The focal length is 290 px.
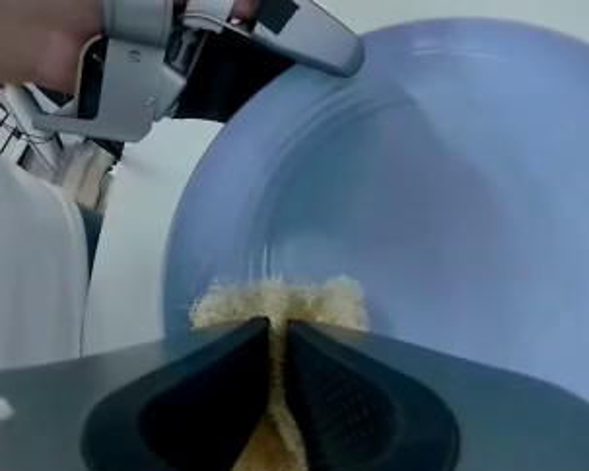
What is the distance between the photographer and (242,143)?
167 mm

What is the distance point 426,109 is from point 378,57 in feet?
0.145

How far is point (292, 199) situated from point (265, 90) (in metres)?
0.068

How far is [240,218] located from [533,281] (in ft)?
0.513

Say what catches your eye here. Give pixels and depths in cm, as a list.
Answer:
- sponge (277,314): 12.0 cm
- plate (514,213): 12.8 cm

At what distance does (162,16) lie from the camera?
0.088 metres

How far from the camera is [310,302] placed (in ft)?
0.402

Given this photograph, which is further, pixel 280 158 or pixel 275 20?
pixel 280 158

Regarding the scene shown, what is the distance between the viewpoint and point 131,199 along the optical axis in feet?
0.776

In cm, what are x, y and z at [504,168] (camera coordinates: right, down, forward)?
(11.2, -3.1, 13.5)

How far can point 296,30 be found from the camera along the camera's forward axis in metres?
0.121

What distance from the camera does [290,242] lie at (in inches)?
6.62

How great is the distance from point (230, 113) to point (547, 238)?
191 millimetres

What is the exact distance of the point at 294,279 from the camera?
0.160 meters

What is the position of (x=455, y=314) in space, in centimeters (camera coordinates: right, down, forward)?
(7.2, 3.8, 12.6)

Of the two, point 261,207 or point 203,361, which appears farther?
point 261,207

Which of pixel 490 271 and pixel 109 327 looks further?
pixel 109 327

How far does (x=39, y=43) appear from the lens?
0.095m
